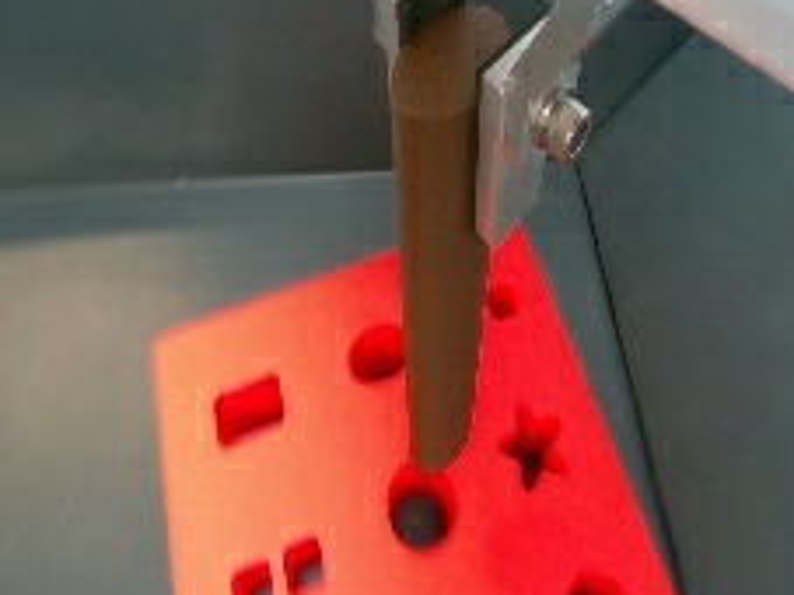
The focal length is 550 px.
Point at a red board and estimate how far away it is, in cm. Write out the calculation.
Location: (320, 575)
Edges: (170, 519), (623, 476)
Apparent span = √((623 − 170)² + (519 − 476)²) = 455 px
Real span ≈ 23.5 cm
Depth = focal length × real span ÷ apparent span = 550 × 23.5 ÷ 455 = 28.4 cm
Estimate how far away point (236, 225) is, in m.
0.401
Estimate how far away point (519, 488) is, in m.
0.289
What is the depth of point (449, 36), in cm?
12.9
